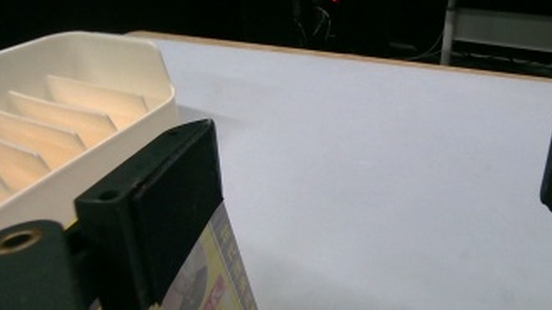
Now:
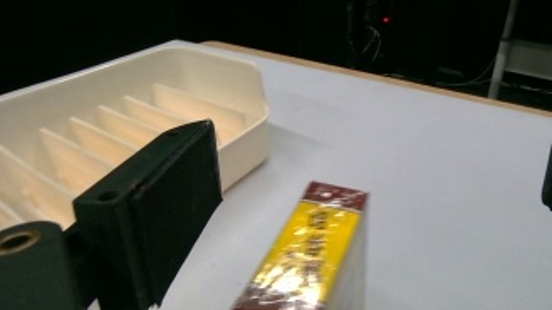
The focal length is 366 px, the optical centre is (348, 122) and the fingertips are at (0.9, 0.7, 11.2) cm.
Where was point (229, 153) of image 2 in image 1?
[126, 139]
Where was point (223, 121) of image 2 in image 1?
[123, 107]
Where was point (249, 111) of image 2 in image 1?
[150, 94]
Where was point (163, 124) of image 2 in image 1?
[56, 118]
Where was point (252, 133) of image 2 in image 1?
[155, 116]
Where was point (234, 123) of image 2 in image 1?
[134, 108]
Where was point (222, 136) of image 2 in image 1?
[119, 122]
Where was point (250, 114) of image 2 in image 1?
[152, 97]
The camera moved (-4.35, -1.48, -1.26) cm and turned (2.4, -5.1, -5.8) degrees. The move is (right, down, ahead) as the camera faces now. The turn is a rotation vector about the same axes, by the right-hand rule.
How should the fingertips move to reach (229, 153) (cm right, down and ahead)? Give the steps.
Same point in image 1: (126, 139)
Lens distortion: small
With the camera's turn undone = (126, 139) rotated by (-2.4, 5.1, 5.8) degrees = (167, 133)
Parallax in x = 167 - 229 = -62 px
Pixels from centre = 167 - 348 = -181 px
Depth = (focal length × move right - pixels from centre × move ahead) / parallax = (366 × (-4.35) - (-181) × (-1.26)) / (-62) = (-1592.1 - 228.06) / (-62) = -1820.16 / (-62) = 29.4 cm
Right of the camera = (x - centre x) × depth / focal length = (229 - 348) × 29.4 / 366 = -9.6 cm
Down from the camera = (y - centre y) × depth / focal length = (153 - 122) × 29.4 / 366 = 2.5 cm
From the fingertips = (right, down, depth) - fingertips = (-9.6, 2.5, 29.4) - (0.9, 0.7, 11.2) = (-10.5, 1.8, 18.2) cm
Between the fingers? no
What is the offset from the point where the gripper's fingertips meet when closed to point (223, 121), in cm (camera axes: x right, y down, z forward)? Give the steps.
Same point in image 1: (123, 107)
Lens distortion: small
With the camera's turn undone = (123, 107) rotated by (-2.4, 5.1, 5.8) degrees = (168, 103)
Parallax in x = 168 - 223 = -55 px
Pixels from centre = 168 - 348 = -180 px
Depth = (focal length × move right - pixels from centre × move ahead) / parallax = (366 × (-4.35) - (-180) × (-1.26)) / (-55) = (-1592.1 - 226.8) / (-55) = -1818.9 / (-55) = 33.1 cm
Right of the camera = (x - centre x) × depth / focal length = (223 - 348) × 33.1 / 366 = -11.3 cm
Down from the camera = (y - centre y) × depth / focal length = (121 - 122) × 33.1 / 366 = -0.1 cm
From the fingertips = (right, down, depth) - fingertips = (-11.3, -0.1, 33.1) - (0.9, 0.7, 11.2) = (-12.2, -0.8, 21.9) cm
Between the fingers? no
